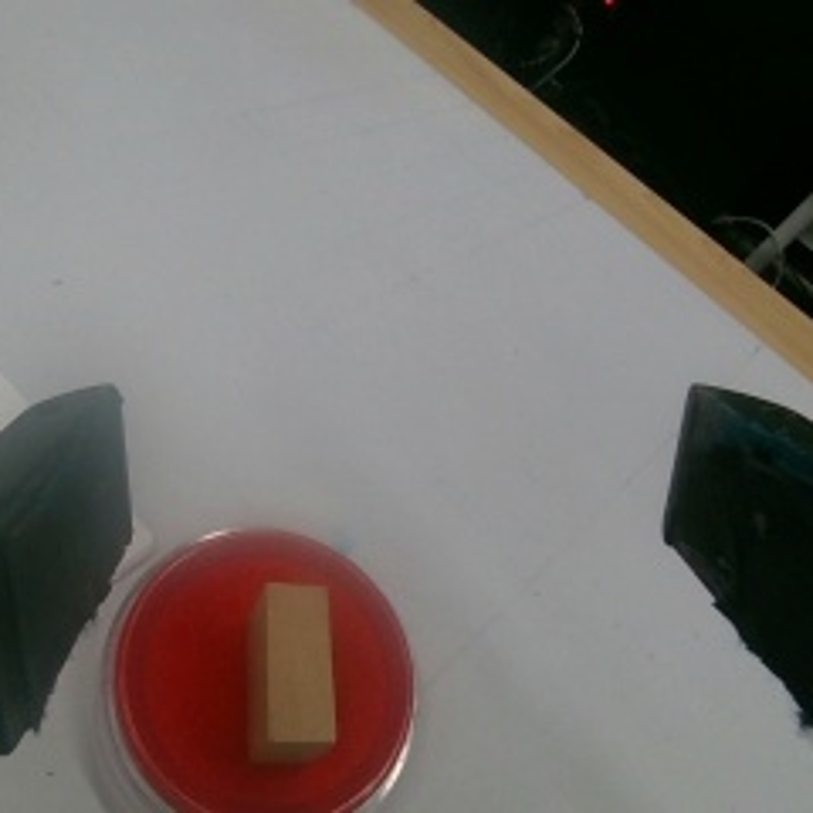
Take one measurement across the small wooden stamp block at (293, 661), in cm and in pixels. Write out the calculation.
True span ≈ 3.9 cm
Edge pixels: (293, 580), (293, 763)
Span in pixels = 763 - 580 = 183 px
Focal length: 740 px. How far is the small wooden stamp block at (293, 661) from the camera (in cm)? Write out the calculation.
Distance = focal length · true span / span in pixels = 740 · 3.9 / 183 = 15.8 cm
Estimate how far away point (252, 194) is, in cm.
31.5
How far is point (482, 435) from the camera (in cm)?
27.2
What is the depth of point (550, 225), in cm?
37.5
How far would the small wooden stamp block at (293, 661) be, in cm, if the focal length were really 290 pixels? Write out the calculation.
Distance = focal length · true span / span in pixels = 290 · 3.9 / 183 = 6.2 cm
